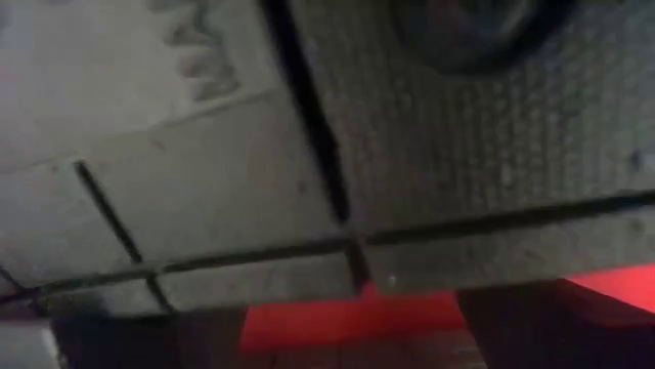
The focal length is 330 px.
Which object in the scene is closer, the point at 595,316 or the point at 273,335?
the point at 595,316

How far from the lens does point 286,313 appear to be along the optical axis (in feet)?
0.408

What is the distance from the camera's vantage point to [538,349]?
68 millimetres

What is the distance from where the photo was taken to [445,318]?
13.0cm

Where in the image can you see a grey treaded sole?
[338,134]

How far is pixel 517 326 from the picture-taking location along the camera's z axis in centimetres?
7.4

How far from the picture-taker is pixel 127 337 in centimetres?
4.4

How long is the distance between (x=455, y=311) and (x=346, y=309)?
44 mm

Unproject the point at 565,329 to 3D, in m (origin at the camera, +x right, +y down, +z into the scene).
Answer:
(0.045, 0.027, 0.061)

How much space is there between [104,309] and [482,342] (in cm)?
8.7

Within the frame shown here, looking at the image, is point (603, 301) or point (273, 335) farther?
point (273, 335)

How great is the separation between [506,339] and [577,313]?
0.023 meters

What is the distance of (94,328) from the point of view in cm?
3.8

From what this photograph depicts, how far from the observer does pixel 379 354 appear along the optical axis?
12.7 cm

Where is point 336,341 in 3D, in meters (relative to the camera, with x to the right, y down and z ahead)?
(0.004, 0.061, 0.130)

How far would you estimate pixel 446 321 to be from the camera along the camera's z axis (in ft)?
0.427

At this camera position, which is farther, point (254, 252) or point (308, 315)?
point (308, 315)
